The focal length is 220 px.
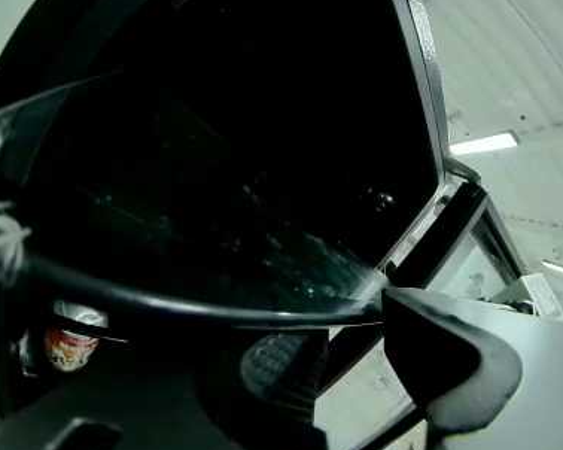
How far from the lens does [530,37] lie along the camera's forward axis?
619 mm

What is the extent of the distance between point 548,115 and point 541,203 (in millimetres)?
1595

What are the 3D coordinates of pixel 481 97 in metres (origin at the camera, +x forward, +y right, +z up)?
(1.552, 2.136, 1.369)

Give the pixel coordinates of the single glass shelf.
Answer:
(173, 301)

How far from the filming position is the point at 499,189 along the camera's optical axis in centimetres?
242.1

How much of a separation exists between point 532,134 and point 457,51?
123.7cm

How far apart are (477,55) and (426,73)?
245.5 centimetres

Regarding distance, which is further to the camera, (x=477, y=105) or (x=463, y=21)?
(x=477, y=105)

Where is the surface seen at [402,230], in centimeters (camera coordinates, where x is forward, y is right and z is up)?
(26.6, 15.5, -1.1)

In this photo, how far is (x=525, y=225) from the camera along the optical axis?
237.6cm

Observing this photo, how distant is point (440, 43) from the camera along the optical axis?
1449mm

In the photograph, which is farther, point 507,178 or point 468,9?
point 507,178

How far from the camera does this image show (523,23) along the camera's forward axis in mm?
583

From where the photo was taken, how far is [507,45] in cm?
85.1

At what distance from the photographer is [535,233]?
225.9 cm

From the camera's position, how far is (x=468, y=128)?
2149 millimetres

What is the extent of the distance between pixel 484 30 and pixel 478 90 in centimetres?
76.6

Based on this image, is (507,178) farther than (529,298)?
Yes
